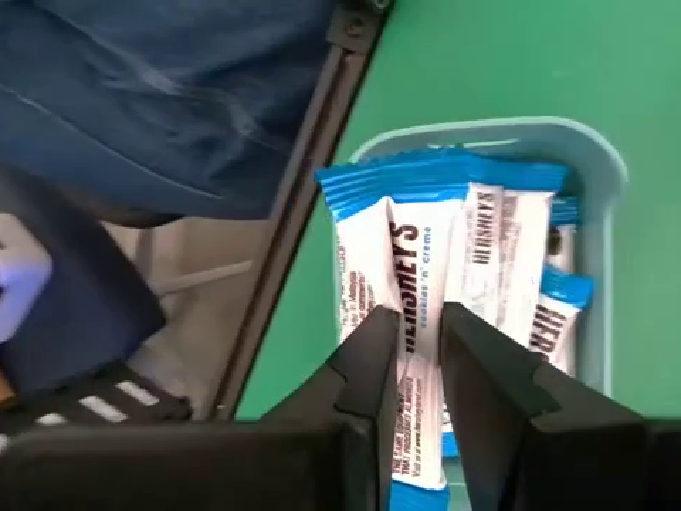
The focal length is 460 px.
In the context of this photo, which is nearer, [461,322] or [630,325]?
[461,322]

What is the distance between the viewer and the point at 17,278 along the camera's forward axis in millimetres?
662

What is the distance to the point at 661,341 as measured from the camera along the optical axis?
0.654 ft

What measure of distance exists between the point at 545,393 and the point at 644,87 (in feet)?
0.62

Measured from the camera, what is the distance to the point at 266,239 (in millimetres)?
260

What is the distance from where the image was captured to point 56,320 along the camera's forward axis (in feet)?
2.33

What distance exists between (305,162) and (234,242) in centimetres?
94.3

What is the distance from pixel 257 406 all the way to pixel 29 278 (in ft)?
1.86

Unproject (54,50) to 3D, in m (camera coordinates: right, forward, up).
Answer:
(-0.207, 0.346, 0.149)

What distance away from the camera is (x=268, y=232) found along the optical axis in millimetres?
259

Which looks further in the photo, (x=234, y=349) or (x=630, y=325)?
(x=234, y=349)

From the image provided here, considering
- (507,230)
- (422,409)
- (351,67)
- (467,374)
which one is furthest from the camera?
(351,67)

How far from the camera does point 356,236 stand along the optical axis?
0.10m

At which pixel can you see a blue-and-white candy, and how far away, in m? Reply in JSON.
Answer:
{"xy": [413, 270], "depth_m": 0.103}

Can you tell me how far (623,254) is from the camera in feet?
0.66

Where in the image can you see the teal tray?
(598, 148)

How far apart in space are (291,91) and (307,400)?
0.22 meters

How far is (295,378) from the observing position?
0.866 ft

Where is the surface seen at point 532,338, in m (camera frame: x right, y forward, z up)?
(0.080, 0.187, -0.034)
